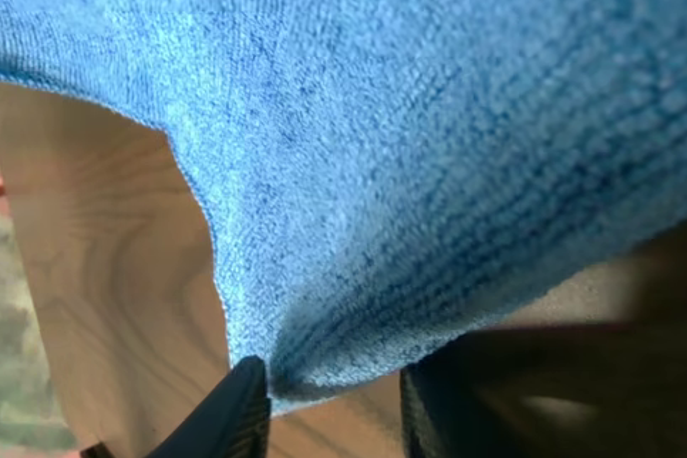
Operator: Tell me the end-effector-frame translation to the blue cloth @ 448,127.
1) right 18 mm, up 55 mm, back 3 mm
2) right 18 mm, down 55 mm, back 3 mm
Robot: 1) right 18 mm, up 55 mm, back 3 mm
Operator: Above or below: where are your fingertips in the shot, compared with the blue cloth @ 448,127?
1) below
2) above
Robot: 1) below
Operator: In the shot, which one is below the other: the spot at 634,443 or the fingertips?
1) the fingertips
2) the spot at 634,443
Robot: 2) the spot at 634,443
